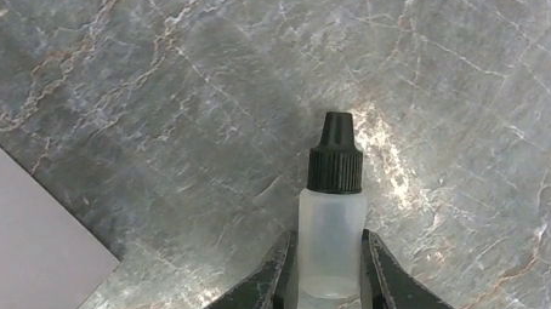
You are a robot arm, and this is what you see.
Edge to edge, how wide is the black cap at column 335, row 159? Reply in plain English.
To fit around the black cap at column 335, row 159, the fingers should spread 1.6 cm.
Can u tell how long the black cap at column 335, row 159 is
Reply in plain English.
End to end, the black cap at column 335, row 159 spans about 2.4 cm.
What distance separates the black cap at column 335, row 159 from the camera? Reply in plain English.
The camera is separated from the black cap at column 335, row 159 by 14.2 cm.
